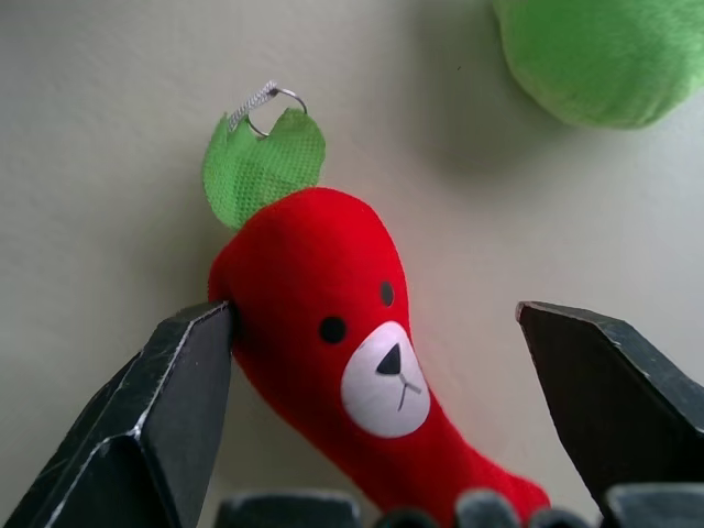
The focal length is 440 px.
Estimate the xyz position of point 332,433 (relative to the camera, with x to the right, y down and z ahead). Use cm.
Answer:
(-0.3, 4.1, 10.3)

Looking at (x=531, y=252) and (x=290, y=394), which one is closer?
(x=290, y=394)

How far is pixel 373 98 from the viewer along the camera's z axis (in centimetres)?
14.7

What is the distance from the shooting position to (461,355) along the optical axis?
0.142m

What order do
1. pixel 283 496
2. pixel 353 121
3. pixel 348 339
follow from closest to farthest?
pixel 283 496, pixel 348 339, pixel 353 121

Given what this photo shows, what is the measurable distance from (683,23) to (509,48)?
0.046 meters

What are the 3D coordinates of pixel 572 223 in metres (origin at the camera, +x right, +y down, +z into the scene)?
(0.083, -0.015, 0.159)

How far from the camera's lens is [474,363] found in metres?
0.142

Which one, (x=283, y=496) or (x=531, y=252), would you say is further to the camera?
(x=531, y=252)

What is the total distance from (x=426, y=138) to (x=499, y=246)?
46mm

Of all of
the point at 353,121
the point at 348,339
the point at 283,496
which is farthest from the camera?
the point at 353,121

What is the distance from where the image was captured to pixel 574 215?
159 millimetres

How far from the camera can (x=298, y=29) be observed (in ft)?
0.472

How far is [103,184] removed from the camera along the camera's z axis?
0.126 metres

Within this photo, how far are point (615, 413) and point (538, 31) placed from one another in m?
0.112

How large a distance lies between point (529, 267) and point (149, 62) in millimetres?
143

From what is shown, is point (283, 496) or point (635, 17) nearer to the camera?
point (283, 496)

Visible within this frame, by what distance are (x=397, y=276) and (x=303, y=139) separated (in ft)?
0.148

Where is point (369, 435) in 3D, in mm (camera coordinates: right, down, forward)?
(5, 41, 102)

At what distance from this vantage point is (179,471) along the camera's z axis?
0.066m

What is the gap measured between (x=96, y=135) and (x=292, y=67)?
2.53 inches

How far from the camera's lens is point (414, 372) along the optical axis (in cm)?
10.8

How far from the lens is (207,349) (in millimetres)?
79
